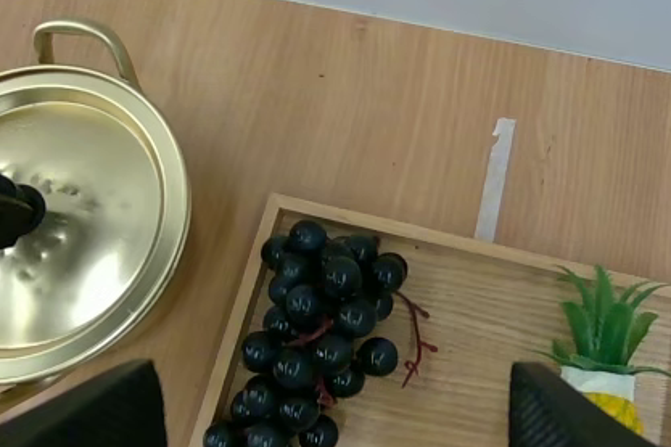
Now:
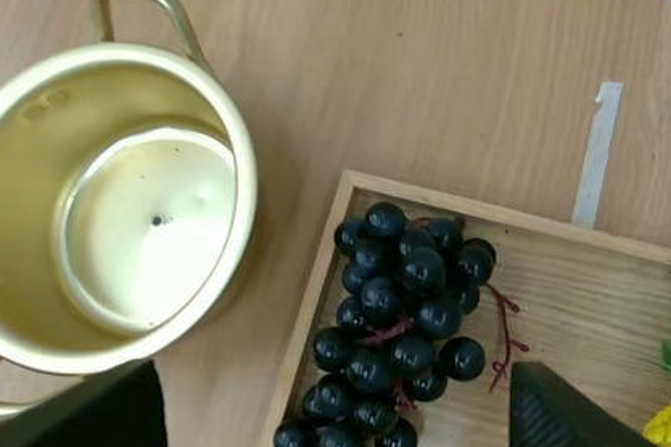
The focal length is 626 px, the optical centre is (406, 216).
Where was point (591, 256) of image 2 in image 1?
[490, 267]
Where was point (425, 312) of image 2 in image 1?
[344, 313]
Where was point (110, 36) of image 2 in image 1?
[49, 63]
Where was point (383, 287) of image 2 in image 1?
[306, 292]
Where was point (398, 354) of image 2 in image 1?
[319, 352]
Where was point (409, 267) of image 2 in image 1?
[330, 275]
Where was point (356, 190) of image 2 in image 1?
[281, 211]
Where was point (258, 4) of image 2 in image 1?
[190, 45]
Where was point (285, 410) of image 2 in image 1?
[214, 415]
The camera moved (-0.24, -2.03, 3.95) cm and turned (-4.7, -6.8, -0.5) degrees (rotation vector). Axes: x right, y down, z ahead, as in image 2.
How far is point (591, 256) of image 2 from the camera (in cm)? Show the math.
Match in image 1: (490, 267)
Lens distortion: small
Corrected for the turn = (490, 267) rotated by (4.7, 6.8, 0.5) degrees = (567, 217)
Disparity in y = 217 - 256 = -39 px
Pixels from centre = 217 - 216 = 1 px
Depth = (focal length * move down - pixels from centre * move ahead) / disparity = (626 * (-2.03) - 1 * 3.95) / (-39) = (-1270.78 - 3.95) / (-39) = -1274.73 / (-39) = 32.7 cm
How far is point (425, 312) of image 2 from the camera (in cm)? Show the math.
Match in image 1: (344, 313)
Lens distortion: small
Corrected for the turn = (344, 313) rotated by (4.7, 6.8, 0.5) degrees = (418, 260)
Disparity in y = 260 - 312 = -52 px
Pixels from centre = 260 - 216 = 44 px
Depth = (focal length * move down - pixels from centre * move ahead) / disparity = (626 * (-2.03) - 44 * 3.95) / (-52) = (-1270.78 - 173.8) / (-52) = -1444.58 / (-52) = 27.8 cm
